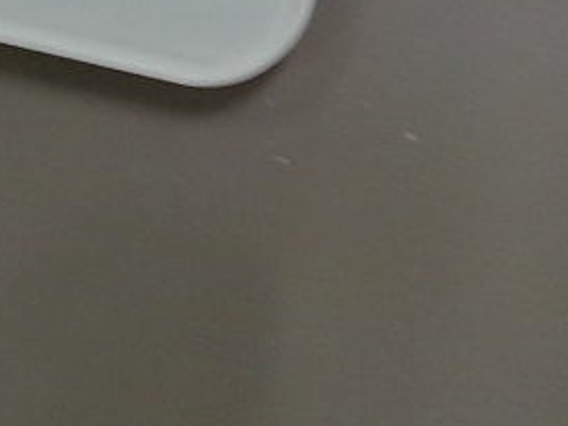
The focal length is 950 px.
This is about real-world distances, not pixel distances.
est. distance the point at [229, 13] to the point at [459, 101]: 8.0 centimetres
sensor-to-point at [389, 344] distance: 30.2 centimetres
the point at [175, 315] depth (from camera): 30.0 centimetres
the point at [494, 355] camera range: 30.3 centimetres
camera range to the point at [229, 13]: 30.7 centimetres
